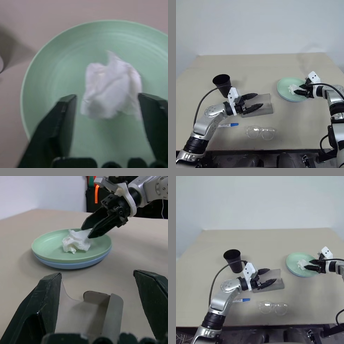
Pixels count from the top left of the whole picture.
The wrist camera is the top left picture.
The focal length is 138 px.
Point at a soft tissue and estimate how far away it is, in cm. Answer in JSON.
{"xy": [111, 89], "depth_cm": 13.4}
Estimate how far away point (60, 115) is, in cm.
7.1
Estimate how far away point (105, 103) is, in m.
0.13
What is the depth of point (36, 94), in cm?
14.6
